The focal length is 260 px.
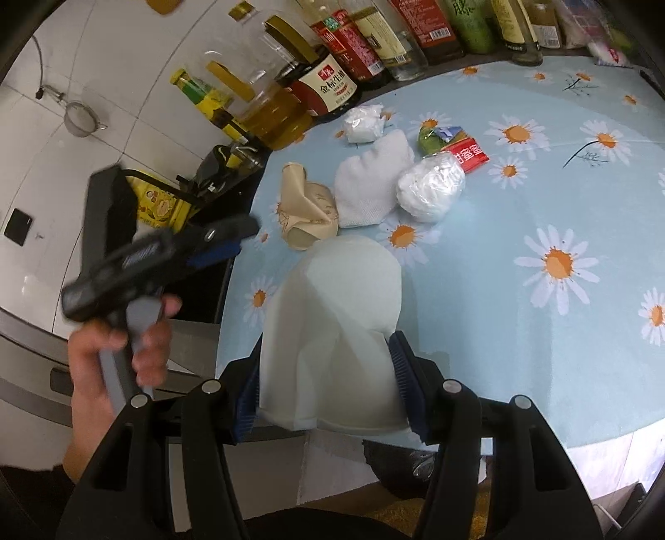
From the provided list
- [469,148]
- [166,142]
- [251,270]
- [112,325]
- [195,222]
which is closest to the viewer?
[112,325]

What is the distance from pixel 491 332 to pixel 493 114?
22.2cm

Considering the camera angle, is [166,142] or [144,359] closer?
[144,359]

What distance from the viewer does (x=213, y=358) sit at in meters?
0.329

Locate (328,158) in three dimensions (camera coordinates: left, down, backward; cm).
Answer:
(0.1, -16.0, -32.4)

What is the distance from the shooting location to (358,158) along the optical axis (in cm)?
21.4

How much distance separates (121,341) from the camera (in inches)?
5.60

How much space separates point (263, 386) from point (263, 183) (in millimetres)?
393

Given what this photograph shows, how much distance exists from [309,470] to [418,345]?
127.3cm

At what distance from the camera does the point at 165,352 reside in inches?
6.90

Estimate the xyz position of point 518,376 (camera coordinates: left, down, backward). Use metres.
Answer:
(-0.119, 0.064, -0.120)

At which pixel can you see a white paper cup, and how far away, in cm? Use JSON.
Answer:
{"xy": [337, 328], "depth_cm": 8.9}

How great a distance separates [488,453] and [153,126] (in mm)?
854

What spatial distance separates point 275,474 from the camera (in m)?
0.896

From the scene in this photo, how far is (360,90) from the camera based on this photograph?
0.339 metres

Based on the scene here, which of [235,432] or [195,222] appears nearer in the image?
[235,432]

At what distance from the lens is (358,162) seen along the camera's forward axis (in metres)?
0.211

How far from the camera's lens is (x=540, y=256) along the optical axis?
133 mm
